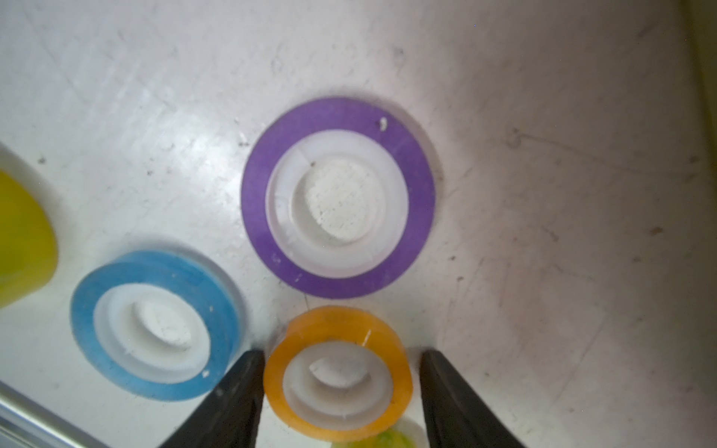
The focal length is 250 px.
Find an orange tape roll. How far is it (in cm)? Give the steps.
Pixel: (337, 372)
Edges: (280, 340), (402, 413)
Size in pixels = sqrt((402 - 280)^2 + (413 - 340)^2) = 142 px
Physical size: about 5.3 cm
Distance from the camera = focal length * physical size / size in pixels = 250 * 5.3 / 142 = 9.3 cm
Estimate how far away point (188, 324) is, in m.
0.091
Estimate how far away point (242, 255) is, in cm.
8.7
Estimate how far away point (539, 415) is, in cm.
10.7
